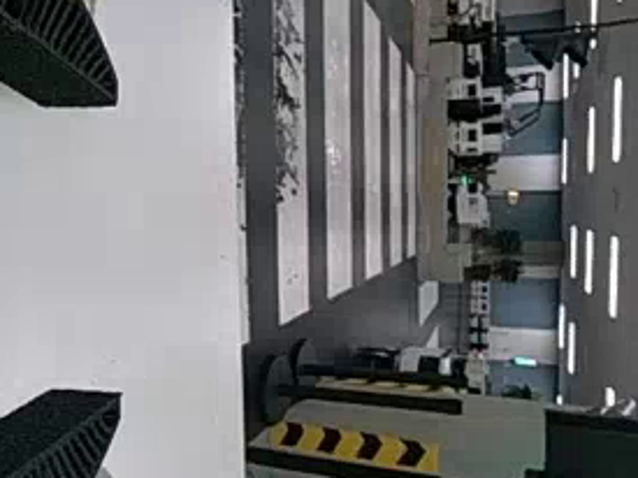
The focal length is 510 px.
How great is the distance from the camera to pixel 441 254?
260.89 inches

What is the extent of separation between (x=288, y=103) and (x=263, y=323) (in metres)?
1.131

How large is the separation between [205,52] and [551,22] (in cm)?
1370.4

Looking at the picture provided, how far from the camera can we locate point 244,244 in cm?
216.3

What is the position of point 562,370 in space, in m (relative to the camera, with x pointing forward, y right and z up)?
(12.362, 5.962, -3.220)

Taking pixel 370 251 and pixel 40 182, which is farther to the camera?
pixel 370 251

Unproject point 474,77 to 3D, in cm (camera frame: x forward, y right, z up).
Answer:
(851.9, 260.1, 270.6)

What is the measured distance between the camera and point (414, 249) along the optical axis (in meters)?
6.177

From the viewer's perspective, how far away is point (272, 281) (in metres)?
2.433

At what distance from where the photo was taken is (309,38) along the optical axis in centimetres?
288.5

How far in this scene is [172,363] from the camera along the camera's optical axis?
0.488 meters

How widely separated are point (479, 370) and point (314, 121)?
33.164 feet

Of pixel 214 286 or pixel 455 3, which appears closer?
pixel 214 286

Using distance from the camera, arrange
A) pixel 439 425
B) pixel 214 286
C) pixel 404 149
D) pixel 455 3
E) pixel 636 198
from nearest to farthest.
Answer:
pixel 214 286 → pixel 439 425 → pixel 404 149 → pixel 636 198 → pixel 455 3

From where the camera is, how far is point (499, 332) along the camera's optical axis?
13.105 meters

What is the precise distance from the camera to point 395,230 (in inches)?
199.62

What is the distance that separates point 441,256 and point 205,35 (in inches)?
248.42

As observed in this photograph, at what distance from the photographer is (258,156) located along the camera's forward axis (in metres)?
2.287

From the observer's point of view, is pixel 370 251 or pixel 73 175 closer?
pixel 73 175

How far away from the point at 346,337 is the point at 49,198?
332.2cm

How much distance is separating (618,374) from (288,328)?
6.513m

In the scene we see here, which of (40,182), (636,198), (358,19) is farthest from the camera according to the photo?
(636,198)

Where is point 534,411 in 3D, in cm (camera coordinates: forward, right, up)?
(257.2, 110.1, -88.5)
